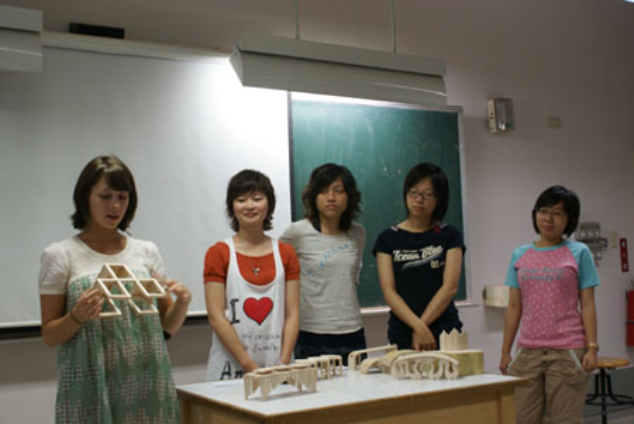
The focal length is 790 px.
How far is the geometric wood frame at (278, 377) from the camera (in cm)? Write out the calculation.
Edges: (243, 385), (317, 375)
Physical size ≈ 25.4 cm
Size in pixels = √((317 - 243)² + (385 - 375)²) = 75 px
Depth = focal length × physical size / size in pixels = 790 × 25.4 / 75 = 267.5 cm
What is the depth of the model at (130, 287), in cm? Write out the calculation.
Edges: (100, 291), (166, 291)
Physical size ≈ 20.2 cm
Size in pixels = 166 - 100 = 66 px
Depth = focal length × physical size / size in pixels = 790 × 20.2 / 66 = 241.8 cm
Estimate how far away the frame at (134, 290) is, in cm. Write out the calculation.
Edges: (99, 289), (165, 289)
Physical size ≈ 20.2 cm
Size in pixels = 165 - 99 = 66 px
Depth = focal length × physical size / size in pixels = 790 × 20.2 / 66 = 241.8 cm
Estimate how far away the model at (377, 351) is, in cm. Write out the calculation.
Edges: (348, 369), (395, 345)
Physical size ≈ 22.7 cm
Size in pixels = √((395 - 348)² + (369 - 345)²) = 53 px
Depth = focal length × physical size / size in pixels = 790 × 22.7 / 53 = 338.4 cm
